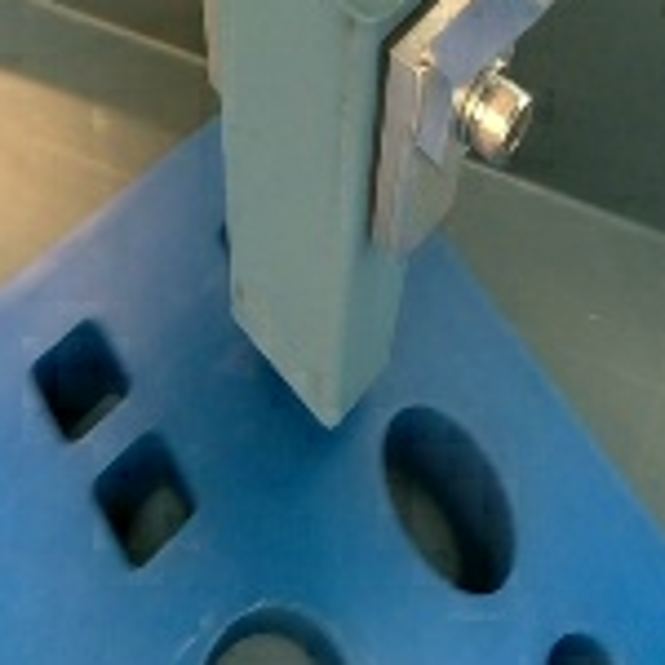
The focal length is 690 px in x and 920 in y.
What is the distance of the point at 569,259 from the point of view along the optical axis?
0.973 feet

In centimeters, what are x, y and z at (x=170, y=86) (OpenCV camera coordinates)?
(-7.1, -8.1, 29.4)

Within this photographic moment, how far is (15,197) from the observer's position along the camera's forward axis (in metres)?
0.268

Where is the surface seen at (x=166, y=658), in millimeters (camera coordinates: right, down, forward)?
(-43, 63, 180)

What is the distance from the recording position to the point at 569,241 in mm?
299

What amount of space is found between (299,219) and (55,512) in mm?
97

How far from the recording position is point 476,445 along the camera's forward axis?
0.692 feet

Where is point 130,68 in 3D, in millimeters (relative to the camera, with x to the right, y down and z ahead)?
(-89, -87, 295)

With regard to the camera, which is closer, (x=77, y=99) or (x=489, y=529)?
(x=489, y=529)

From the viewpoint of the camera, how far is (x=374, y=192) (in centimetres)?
13.1

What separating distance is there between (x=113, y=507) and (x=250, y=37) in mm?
131

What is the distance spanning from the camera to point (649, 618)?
0.202m

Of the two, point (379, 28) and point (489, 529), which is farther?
point (489, 529)

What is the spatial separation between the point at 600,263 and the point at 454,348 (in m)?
0.112

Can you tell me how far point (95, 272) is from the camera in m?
0.209

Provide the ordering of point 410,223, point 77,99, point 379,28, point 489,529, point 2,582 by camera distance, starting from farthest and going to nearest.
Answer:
point 77,99
point 489,529
point 2,582
point 410,223
point 379,28

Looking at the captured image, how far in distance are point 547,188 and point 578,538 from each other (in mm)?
137

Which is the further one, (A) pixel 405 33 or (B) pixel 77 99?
(B) pixel 77 99

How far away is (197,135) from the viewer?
0.753 ft

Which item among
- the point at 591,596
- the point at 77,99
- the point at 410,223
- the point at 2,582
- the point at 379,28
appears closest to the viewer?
the point at 379,28

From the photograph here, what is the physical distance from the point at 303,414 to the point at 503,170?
0.484 feet

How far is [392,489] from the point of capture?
0.843 feet

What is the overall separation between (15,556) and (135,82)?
169mm
